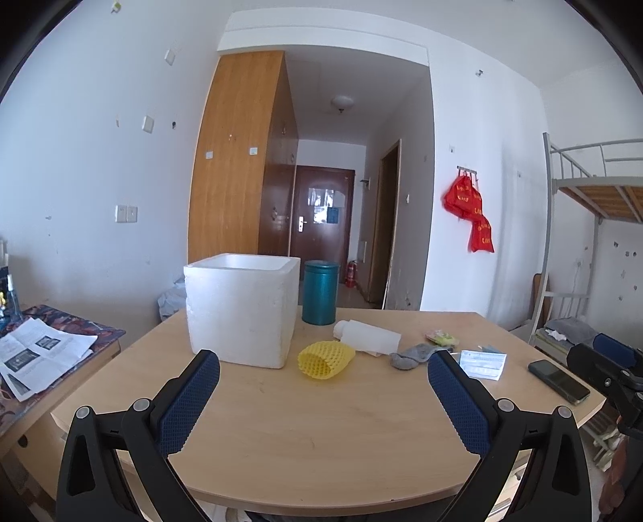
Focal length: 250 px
The camera is separated from pixel (x=316, y=237) by 426 centimeters.
Measured from the camera, pixel (x=224, y=131) is 157 centimeters away.
The range from the camera to pixel (x=382, y=283) is 319 centimeters.
From where the picture was taken, pixel (x=520, y=200) is about 167 centimeters away.
Relative to the camera, pixel (x=197, y=224) sits at a depth of 172 centimeters.
Between pixel (x=367, y=303) and pixel (x=408, y=301), the greater distance from the camera belongs to pixel (x=367, y=303).
